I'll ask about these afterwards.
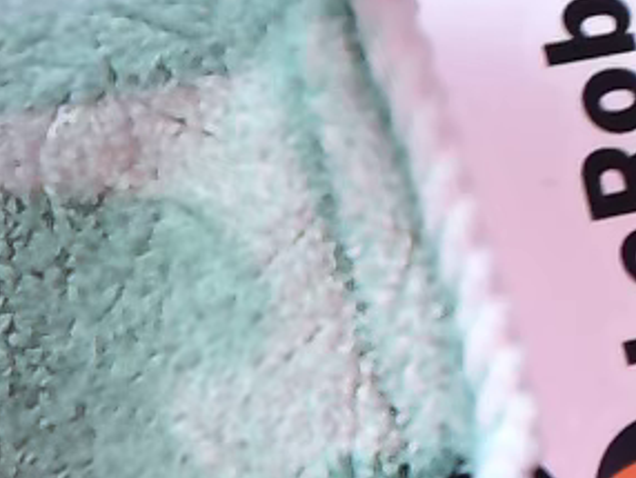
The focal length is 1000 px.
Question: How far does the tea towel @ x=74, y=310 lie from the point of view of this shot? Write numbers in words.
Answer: One hundred ninety-three millimetres

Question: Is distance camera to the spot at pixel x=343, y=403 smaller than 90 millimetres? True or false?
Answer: False

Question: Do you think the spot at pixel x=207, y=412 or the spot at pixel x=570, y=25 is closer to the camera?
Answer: The spot at pixel x=207, y=412

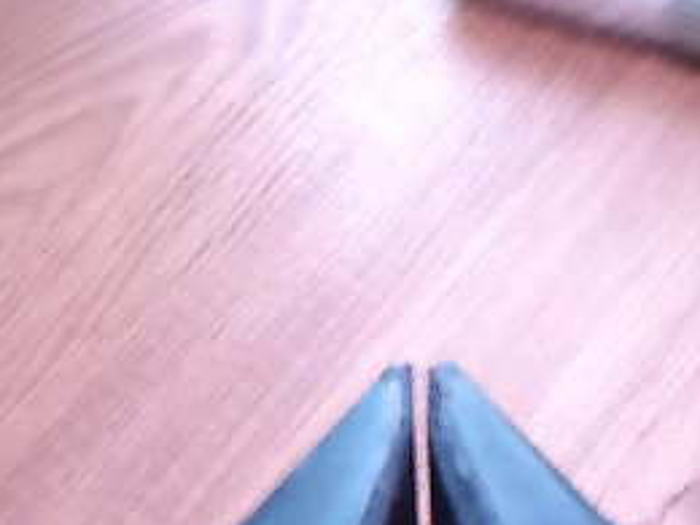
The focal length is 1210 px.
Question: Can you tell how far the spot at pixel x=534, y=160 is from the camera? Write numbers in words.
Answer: Three hundred twenty-eight millimetres

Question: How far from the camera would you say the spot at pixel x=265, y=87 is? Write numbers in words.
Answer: Three hundred forty-four millimetres

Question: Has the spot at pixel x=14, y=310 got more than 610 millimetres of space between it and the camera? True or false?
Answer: False

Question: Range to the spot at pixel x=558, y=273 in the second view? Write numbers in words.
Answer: Three hundred five millimetres

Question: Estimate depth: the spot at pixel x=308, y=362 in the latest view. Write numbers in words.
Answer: Two hundred eighty-eight millimetres

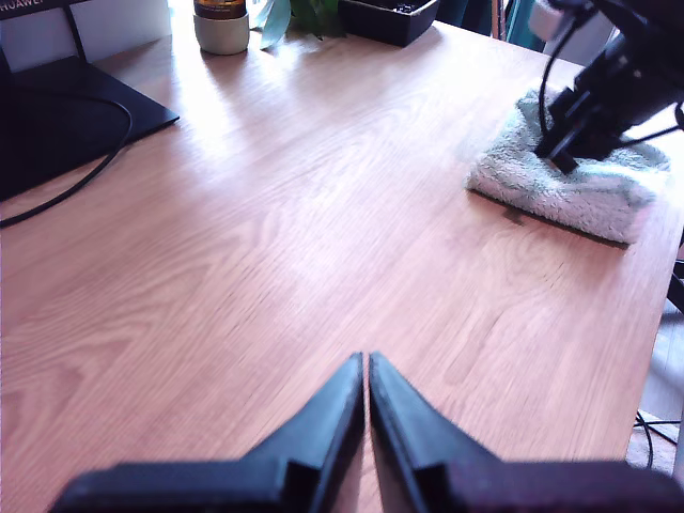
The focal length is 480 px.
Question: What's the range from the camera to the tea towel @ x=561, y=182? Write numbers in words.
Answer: Three hundred eighty-four millimetres

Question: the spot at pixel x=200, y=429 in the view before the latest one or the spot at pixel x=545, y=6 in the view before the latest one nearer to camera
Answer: The spot at pixel x=200, y=429 in the view before the latest one

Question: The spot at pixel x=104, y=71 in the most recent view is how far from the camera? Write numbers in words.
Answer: Five hundred twenty-eight millimetres

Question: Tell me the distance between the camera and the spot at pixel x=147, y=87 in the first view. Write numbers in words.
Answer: One hundred ninety-five millimetres

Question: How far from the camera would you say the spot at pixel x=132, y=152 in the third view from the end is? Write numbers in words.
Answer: One hundred ninety-five millimetres

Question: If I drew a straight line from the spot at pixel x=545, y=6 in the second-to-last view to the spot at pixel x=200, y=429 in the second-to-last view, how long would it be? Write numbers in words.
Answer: One hundred seventy-one millimetres

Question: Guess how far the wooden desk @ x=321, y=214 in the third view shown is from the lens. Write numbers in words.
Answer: Three hundred eighty-seven millimetres

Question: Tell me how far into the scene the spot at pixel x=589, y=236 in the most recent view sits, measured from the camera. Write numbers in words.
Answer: Three hundred ninety-four millimetres

